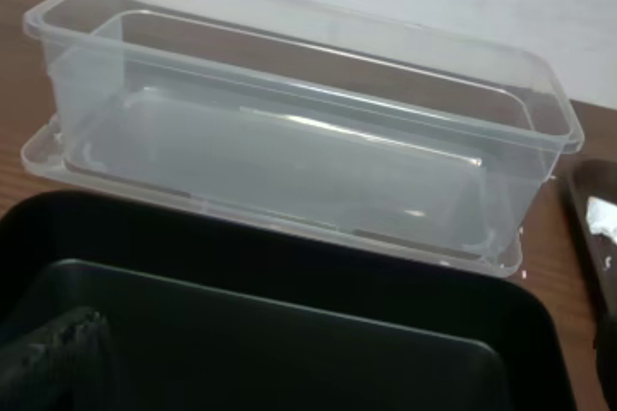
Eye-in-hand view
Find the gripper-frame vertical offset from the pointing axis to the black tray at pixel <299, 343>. Down 14.2 cm
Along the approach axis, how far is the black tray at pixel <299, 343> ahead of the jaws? 13.6 cm
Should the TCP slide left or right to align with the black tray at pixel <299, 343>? Left
